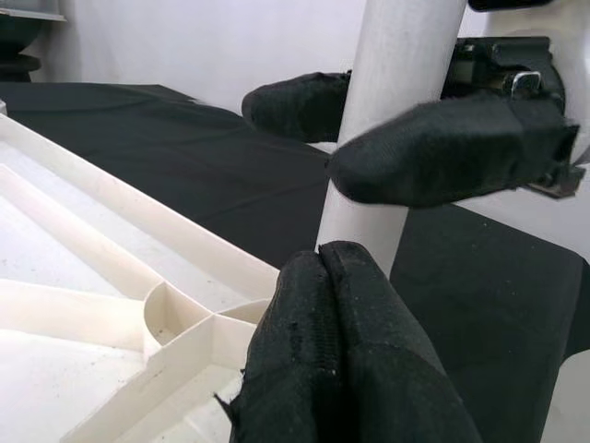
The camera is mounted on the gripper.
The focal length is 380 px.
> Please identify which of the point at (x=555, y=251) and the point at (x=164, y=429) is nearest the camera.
the point at (x=164, y=429)
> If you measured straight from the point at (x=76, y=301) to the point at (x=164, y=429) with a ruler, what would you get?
about 0.075 m
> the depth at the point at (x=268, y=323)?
about 0.066 m
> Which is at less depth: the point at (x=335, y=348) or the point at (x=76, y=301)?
the point at (x=335, y=348)
